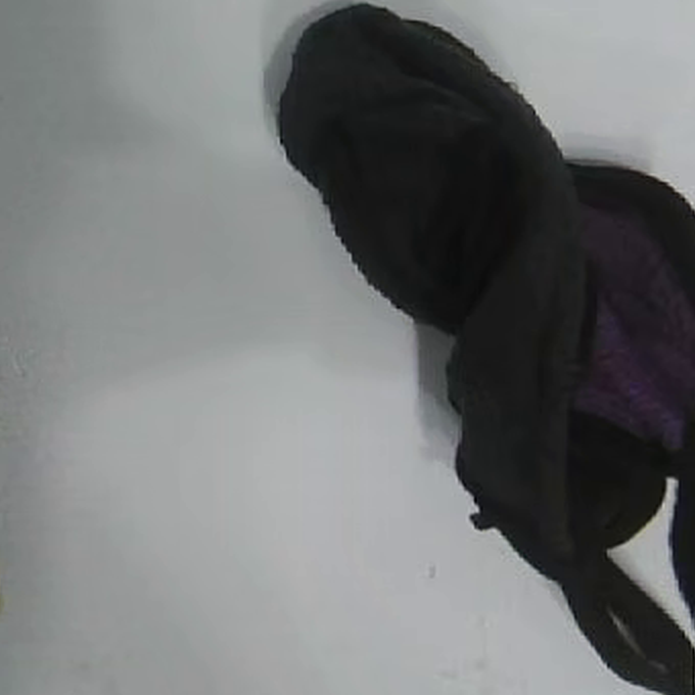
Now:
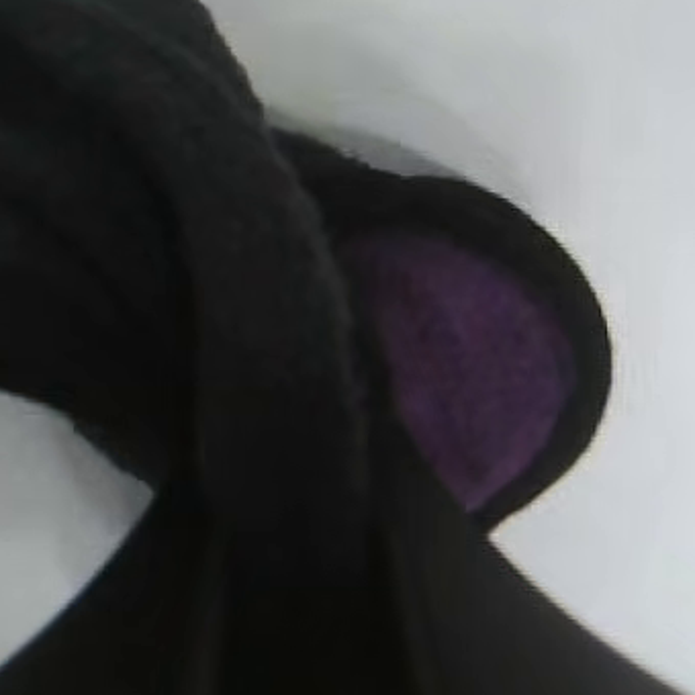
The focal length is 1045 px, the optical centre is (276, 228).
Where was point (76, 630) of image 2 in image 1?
on the gripper
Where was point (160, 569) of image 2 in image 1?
on the gripper
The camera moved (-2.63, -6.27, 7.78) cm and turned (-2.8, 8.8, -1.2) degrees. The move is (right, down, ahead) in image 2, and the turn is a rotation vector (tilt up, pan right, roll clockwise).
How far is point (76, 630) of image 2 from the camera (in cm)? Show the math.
In image 1: it moves with the camera, so can't triangulate
Estimated depth ≈ 7.7 cm
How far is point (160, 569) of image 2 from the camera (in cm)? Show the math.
In image 1: it moves with the camera, so can't triangulate
Estimated depth ≈ 8.6 cm
